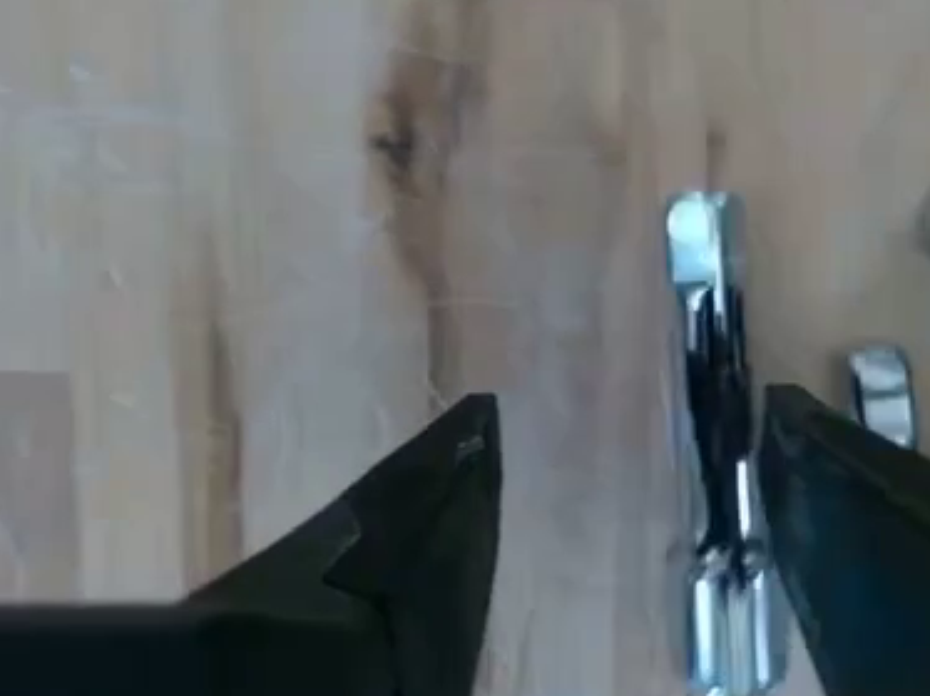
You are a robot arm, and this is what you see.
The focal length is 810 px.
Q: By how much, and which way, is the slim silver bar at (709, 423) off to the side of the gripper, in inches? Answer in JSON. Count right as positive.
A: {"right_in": 0.6}
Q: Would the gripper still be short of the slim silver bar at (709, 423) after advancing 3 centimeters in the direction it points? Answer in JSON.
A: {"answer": false}
